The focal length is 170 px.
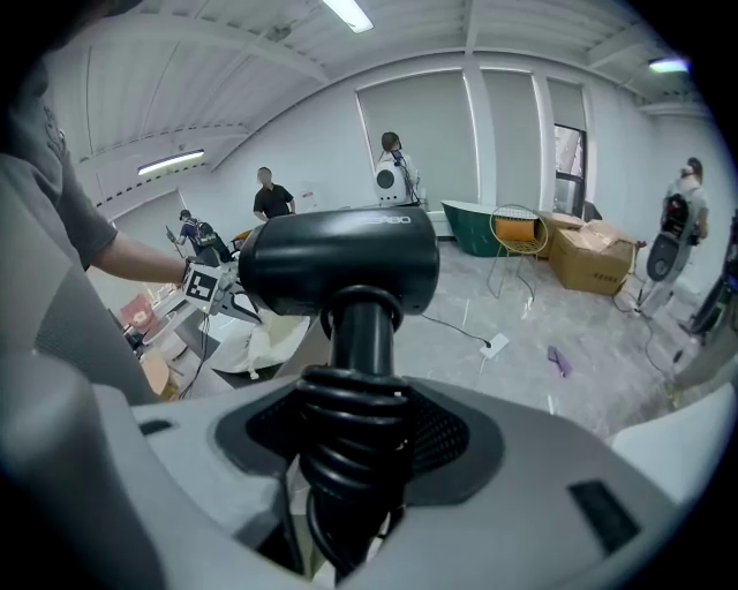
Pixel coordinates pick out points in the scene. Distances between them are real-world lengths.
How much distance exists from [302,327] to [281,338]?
6.0 centimetres

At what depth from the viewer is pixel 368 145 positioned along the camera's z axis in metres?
2.145

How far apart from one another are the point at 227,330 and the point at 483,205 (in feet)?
9.668

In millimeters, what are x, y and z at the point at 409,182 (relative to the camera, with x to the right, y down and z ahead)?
(520, -1128, 1539)

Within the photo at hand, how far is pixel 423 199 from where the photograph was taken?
6.731 ft

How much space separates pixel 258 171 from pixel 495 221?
2811 mm

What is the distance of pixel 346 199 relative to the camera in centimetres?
279.4

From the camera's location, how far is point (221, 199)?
11.596 feet

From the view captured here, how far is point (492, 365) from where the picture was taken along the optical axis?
0.894 metres

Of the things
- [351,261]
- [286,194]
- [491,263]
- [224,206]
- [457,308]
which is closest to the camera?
[351,261]

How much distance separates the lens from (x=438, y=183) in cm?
220.1

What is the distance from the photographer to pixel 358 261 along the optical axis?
10.3 cm

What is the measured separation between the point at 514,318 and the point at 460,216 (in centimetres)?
131.4

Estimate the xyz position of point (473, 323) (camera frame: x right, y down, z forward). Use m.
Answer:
(0.899, 0.228, 1.203)

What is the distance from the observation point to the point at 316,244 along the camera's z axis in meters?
0.103

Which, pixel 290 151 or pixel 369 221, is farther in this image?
pixel 290 151

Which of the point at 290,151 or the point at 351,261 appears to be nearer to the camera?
the point at 351,261

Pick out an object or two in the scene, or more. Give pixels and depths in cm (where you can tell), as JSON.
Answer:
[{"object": "cord", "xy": [349, 433]}, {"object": "barrel", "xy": [340, 266], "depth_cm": 10.3}]
